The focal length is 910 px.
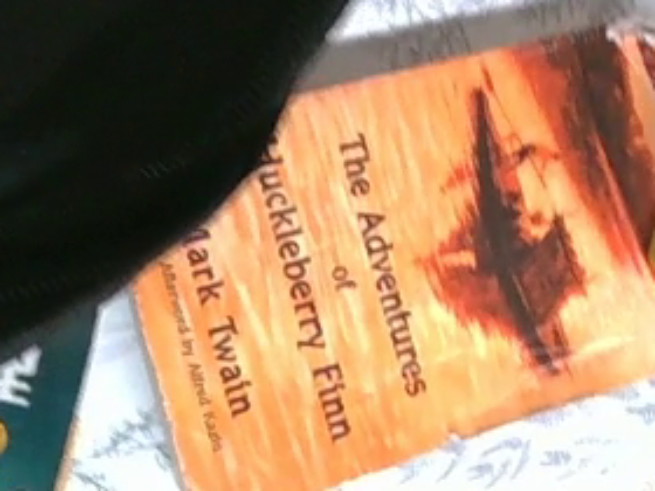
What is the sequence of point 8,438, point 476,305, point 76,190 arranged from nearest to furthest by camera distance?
point 76,190 → point 8,438 → point 476,305

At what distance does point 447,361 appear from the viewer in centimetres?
25.8

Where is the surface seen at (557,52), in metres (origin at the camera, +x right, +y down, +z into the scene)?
(0.070, -0.058, 0.270)

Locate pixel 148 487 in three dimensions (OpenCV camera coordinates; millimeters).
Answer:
(-51, 69, 265)

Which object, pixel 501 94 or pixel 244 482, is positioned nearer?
pixel 244 482

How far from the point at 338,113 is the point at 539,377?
0.313 ft

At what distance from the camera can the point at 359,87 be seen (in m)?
0.254

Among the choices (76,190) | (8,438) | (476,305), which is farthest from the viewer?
(476,305)

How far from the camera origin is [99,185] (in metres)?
0.155

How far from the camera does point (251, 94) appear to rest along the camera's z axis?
0.535 feet

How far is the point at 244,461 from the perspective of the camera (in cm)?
24.3

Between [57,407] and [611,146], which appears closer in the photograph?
[57,407]

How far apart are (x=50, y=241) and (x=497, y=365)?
0.148 m

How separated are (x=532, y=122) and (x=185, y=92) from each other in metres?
0.137

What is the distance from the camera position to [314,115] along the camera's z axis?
25.0 centimetres

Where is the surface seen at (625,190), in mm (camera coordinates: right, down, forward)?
(90, -17, 271)

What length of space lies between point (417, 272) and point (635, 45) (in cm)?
10.0

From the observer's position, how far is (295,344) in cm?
24.8

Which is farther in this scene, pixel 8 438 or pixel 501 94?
pixel 501 94

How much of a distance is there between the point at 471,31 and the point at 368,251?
0.082 m

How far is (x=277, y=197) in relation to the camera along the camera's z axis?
0.811 feet

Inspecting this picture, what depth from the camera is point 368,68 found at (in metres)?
0.274
